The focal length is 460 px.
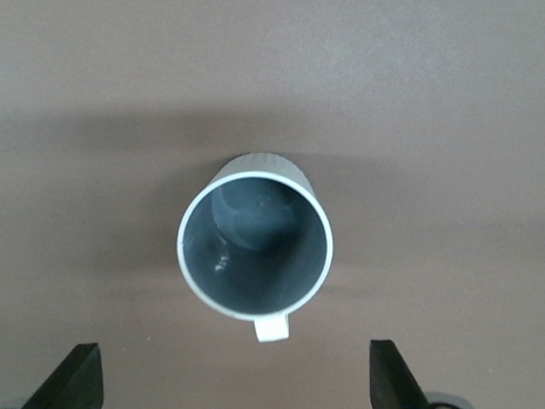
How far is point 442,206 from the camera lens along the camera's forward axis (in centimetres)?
32.9

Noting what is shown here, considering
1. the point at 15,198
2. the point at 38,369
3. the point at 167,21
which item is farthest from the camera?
the point at 38,369

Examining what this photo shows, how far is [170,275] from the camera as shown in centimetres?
34.6

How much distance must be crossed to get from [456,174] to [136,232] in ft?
0.773

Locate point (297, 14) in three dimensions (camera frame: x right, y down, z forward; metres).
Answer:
(0.017, -0.127, 0.298)

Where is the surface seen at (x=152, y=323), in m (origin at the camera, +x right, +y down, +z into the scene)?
(-0.094, 0.093, 0.357)

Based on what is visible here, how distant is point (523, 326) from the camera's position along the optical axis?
1.152 feet

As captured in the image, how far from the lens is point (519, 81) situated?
0.306m

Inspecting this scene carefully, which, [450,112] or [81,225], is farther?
[81,225]

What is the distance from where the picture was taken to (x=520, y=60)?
0.303m

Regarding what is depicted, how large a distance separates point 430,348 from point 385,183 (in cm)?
13.6

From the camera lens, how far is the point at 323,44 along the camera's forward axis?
0.302 m

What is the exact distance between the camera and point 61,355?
0.365m

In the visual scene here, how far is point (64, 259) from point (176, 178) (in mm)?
109

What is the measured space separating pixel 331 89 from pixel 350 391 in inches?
9.29

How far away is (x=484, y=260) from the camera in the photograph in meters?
0.339

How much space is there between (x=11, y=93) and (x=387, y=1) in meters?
0.267

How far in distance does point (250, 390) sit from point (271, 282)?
0.431 ft

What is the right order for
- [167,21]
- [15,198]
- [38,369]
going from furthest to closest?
[38,369] → [15,198] → [167,21]

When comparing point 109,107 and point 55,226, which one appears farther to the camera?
point 55,226

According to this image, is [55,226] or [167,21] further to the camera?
[55,226]

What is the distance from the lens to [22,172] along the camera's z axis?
0.328m

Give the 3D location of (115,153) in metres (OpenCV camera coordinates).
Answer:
(-0.113, -0.037, 0.323)
